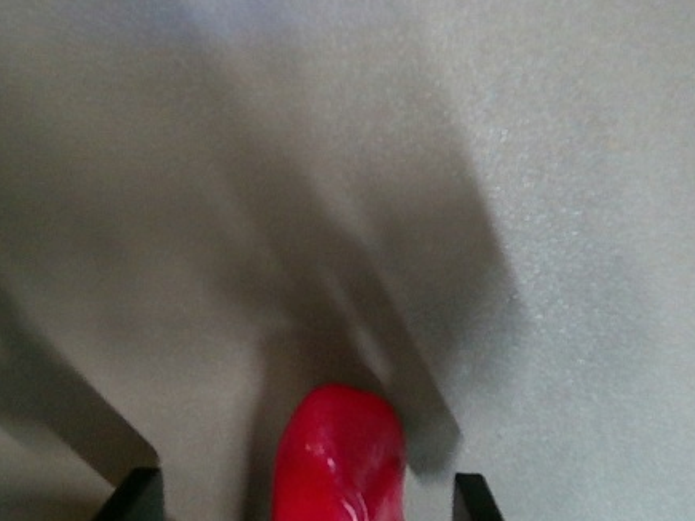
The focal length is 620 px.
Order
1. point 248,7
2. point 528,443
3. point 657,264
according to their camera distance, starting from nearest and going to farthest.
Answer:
point 248,7 < point 657,264 < point 528,443

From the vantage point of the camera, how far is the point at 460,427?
5.76 inches

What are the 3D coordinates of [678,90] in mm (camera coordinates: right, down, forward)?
(59, -30, 111)

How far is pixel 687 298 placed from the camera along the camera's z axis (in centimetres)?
13.3

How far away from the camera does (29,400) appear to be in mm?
135

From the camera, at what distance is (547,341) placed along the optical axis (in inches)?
5.35

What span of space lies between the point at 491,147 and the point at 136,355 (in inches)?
3.31

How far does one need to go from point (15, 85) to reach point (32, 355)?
0.186 ft

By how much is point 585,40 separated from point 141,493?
0.130 metres

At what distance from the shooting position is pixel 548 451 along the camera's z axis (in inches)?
5.98

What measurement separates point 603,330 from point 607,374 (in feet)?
0.043

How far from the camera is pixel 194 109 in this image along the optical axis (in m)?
0.108

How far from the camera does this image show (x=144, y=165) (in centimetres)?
11.2

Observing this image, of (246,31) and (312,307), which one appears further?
(312,307)

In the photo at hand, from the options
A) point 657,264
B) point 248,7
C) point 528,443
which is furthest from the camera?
point 528,443

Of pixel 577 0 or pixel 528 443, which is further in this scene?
pixel 528 443

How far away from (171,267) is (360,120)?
0.153 feet

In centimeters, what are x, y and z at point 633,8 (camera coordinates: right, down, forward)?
(4.8, -4.2, 10.5)

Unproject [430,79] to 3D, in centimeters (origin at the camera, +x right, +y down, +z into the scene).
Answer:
(1.4, -3.1, 10.8)

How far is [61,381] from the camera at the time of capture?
0.133m

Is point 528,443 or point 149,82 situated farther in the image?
point 528,443

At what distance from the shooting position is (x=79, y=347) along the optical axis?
129 mm
